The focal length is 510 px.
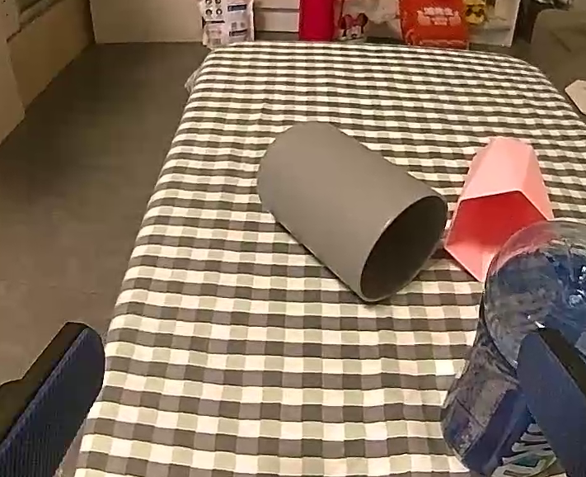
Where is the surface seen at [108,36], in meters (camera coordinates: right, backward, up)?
(-0.762, -1.853, 0.803)

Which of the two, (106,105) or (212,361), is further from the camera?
(106,105)

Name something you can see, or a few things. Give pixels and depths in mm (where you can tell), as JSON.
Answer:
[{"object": "clear blue bottle", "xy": [575, 286]}, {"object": "pink faceted cup", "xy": [499, 205], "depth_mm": 281}, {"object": "checked tablecloth", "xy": [296, 413], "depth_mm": 240}, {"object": "grey round cup", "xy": [351, 209], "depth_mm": 261}, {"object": "red flask", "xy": [318, 2], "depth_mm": 1485}]

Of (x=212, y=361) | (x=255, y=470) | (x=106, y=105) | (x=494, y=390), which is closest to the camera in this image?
(x=494, y=390)

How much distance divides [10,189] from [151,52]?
0.870m

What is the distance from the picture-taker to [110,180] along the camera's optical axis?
121.4cm

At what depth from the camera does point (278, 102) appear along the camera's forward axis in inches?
18.14

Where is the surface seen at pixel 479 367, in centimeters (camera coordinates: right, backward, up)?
(6.8, -17.4, -4.9)

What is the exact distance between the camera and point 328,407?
9.56 inches

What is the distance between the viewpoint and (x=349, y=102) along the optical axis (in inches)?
18.24

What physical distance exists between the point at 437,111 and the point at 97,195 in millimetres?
937

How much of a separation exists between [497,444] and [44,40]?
5.900 feet

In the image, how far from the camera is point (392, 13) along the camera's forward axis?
181.2 cm

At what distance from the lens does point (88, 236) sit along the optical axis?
3.494 ft

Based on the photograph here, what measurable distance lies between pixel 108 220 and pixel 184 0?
1062mm

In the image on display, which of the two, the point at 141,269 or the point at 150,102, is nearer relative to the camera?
the point at 141,269

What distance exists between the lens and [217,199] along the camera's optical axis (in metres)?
0.357

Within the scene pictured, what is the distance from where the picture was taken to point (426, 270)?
1.020ft
